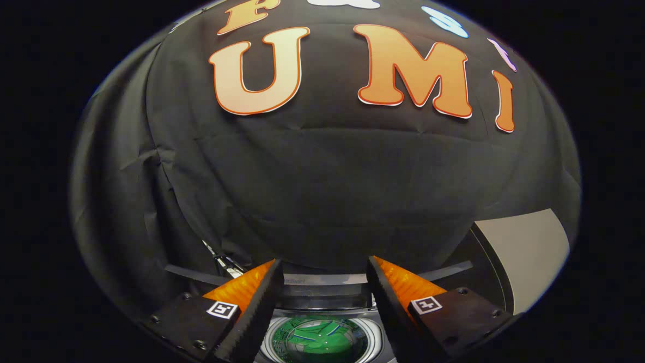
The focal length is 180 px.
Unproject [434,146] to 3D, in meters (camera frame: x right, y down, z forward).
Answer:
(0.347, -0.128, 0.453)

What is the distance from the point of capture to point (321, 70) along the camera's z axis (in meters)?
0.37

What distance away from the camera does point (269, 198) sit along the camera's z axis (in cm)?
61.4

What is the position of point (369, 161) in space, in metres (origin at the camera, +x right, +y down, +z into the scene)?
(0.138, -0.070, 0.503)

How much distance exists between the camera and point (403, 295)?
7.5 centimetres

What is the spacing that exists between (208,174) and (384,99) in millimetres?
675

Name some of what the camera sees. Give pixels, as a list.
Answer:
- pale flat panel (525, 253)
- small top-loading washing machine (319, 318)
- open drum (319, 339)

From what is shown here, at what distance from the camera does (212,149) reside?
0.53 metres

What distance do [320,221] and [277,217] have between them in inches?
6.60

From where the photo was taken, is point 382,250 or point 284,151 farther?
point 382,250

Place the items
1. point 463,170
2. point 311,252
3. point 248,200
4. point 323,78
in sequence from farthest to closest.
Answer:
point 311,252 > point 248,200 > point 463,170 > point 323,78

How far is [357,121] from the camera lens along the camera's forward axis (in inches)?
17.38

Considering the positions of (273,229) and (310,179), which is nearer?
(310,179)

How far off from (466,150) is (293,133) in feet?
1.89

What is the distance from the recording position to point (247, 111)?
17.43 inches

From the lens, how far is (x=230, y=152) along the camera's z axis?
535mm

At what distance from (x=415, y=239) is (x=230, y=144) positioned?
0.85m

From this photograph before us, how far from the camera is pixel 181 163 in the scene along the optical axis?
49.3 centimetres
